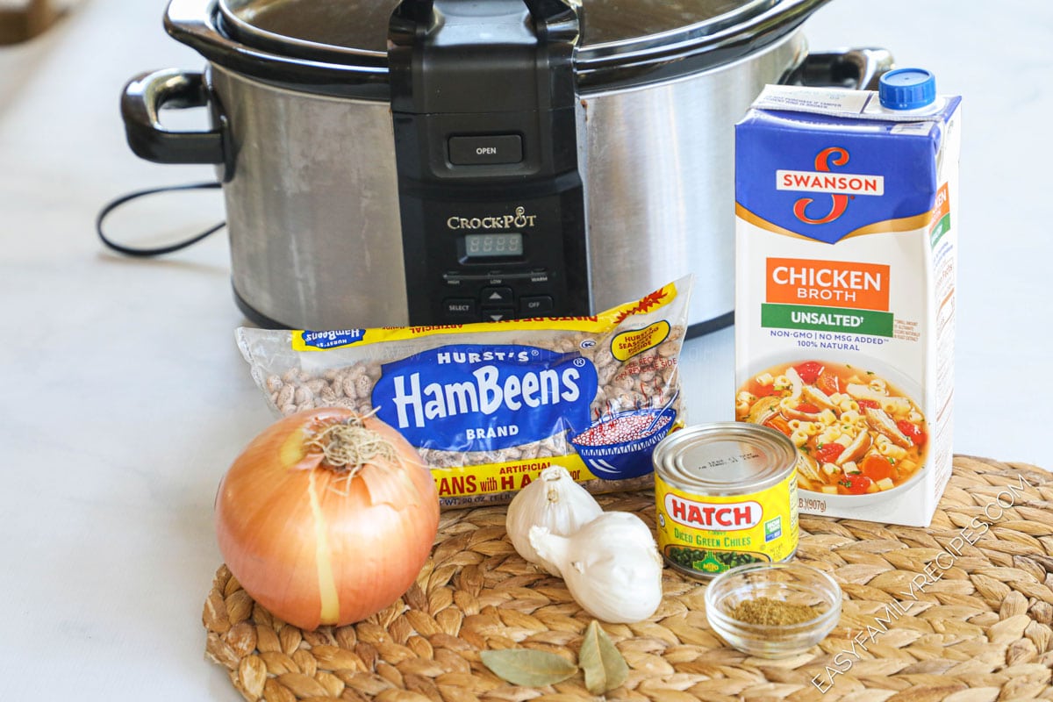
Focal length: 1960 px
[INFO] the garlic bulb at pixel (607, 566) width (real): 48 millimetres
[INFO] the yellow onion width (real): 97 millimetres
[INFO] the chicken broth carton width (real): 99 millimetres
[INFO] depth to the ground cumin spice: 866 millimetres
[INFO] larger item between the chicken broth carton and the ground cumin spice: the chicken broth carton
